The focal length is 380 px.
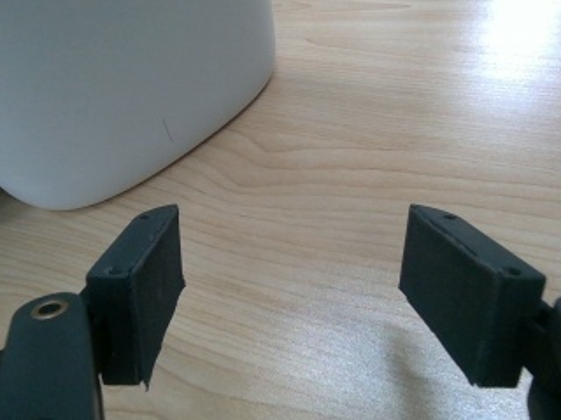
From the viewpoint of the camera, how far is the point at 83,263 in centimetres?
16.2

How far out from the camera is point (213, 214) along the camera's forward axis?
6.67 inches

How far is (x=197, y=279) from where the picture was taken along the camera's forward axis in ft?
0.489

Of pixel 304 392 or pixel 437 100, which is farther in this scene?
pixel 437 100

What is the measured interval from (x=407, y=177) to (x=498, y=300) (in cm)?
10.5

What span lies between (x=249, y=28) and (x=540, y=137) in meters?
0.144

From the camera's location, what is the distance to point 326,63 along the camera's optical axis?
0.233m

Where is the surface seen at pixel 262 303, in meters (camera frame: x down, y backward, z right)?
(0.034, -0.139, -0.007)

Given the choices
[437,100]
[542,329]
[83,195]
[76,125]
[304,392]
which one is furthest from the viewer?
[437,100]

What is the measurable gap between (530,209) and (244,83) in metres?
0.143

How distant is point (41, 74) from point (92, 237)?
0.073 metres

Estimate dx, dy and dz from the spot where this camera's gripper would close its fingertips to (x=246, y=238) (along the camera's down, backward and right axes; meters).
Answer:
(0.004, -0.046, -0.017)

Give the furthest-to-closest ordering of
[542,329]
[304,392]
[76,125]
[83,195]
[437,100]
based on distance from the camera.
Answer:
[437,100], [83,195], [76,125], [304,392], [542,329]

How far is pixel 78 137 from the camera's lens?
15.3 cm

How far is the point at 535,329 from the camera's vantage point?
2.63 inches

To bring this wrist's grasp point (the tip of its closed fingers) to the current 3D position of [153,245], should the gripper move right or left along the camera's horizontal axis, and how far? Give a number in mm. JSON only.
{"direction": "left", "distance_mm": 29}

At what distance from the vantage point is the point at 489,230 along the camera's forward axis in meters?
0.146

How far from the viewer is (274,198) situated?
0.170m

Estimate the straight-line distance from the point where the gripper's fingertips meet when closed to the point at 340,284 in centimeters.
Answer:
3.8

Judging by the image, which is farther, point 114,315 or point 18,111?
point 18,111

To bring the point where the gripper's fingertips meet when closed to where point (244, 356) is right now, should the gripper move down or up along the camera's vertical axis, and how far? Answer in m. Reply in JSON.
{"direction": "down", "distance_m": 0.041}

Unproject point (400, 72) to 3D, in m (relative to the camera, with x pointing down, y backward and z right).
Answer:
(-0.077, -0.217, 0.067)

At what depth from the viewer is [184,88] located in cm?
17.4

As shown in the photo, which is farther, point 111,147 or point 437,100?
point 437,100

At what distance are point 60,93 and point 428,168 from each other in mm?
153

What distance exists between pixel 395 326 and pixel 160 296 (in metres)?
0.081

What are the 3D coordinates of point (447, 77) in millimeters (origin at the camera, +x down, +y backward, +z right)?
(-71, -208, 89)
